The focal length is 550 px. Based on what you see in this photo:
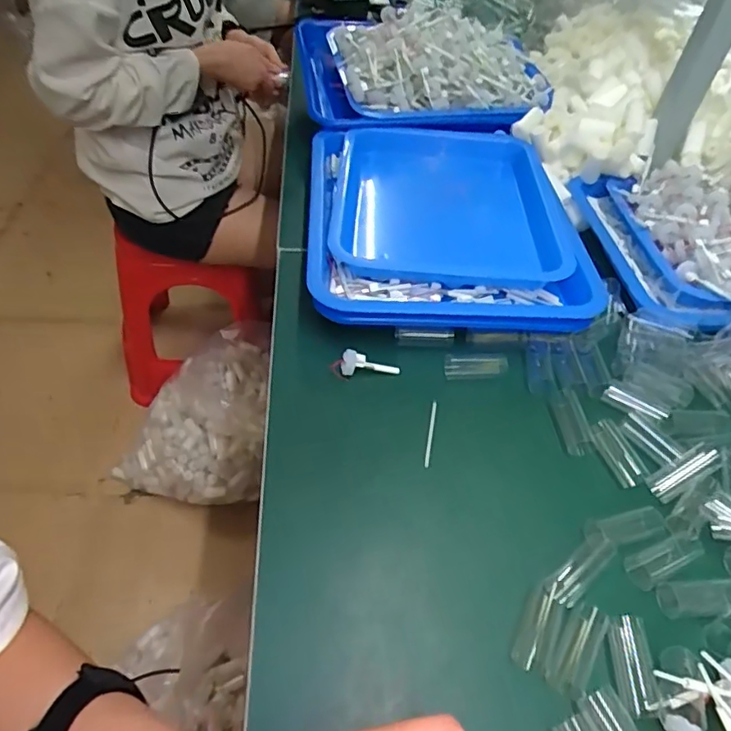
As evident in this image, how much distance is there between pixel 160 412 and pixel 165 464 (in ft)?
0.358

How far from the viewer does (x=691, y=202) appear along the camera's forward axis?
1.876ft

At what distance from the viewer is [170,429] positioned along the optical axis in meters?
1.099

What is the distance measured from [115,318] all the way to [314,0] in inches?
36.18

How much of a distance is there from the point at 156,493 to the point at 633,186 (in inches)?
39.96

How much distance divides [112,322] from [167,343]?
6.32 inches

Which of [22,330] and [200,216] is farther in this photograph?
[22,330]

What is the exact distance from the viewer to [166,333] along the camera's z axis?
1485 mm

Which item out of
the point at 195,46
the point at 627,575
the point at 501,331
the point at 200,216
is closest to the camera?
the point at 627,575

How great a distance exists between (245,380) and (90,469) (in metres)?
0.433

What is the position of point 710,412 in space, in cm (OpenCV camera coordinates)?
(27.4, 3.7, 43.9)

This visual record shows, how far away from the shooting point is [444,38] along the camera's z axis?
2.311 feet

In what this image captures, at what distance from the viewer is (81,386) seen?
139.3cm

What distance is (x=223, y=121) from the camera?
3.124ft

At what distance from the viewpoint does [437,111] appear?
691 mm

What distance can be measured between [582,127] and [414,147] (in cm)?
19.5

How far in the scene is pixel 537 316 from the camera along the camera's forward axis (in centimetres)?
46.8

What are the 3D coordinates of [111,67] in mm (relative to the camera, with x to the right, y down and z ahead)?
(-335, -392, 728)

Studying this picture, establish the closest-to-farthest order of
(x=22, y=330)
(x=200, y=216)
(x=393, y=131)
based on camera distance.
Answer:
(x=393, y=131)
(x=200, y=216)
(x=22, y=330)

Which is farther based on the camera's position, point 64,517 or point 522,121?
point 64,517

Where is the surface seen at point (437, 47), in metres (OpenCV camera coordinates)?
(0.090, -0.399, 0.695)

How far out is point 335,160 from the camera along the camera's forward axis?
653 mm
